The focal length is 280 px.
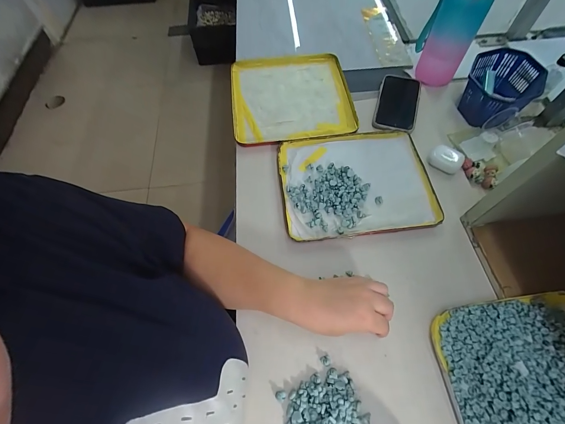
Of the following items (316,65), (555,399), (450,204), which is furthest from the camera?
(316,65)

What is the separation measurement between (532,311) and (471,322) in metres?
0.079

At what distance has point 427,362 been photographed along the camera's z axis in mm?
357

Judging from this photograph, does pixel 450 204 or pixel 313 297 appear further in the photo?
pixel 450 204

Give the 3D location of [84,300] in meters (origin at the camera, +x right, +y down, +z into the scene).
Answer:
(-0.142, 0.063, 0.202)

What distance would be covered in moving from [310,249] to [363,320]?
14.5cm

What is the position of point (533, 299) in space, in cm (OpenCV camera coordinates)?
(33.1, 11.5, 37.2)

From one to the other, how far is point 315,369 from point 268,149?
371 millimetres

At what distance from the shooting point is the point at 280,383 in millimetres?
352

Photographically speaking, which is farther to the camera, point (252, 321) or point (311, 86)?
point (311, 86)

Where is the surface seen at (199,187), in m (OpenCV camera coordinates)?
(-0.520, -0.155, 1.774)

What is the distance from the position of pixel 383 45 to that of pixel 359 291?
667 millimetres

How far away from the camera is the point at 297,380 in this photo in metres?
0.354

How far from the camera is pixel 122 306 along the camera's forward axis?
22.4cm

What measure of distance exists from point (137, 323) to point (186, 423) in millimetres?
93

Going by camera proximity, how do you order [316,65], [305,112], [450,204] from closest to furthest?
[450,204] → [305,112] → [316,65]

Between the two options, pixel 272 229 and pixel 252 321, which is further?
pixel 272 229

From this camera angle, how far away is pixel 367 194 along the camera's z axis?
47.4 centimetres

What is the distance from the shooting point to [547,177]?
32.5 centimetres

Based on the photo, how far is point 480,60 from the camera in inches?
22.45

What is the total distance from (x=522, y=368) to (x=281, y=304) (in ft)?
0.989

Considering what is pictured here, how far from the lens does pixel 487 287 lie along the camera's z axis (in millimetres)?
394

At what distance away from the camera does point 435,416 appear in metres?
0.331
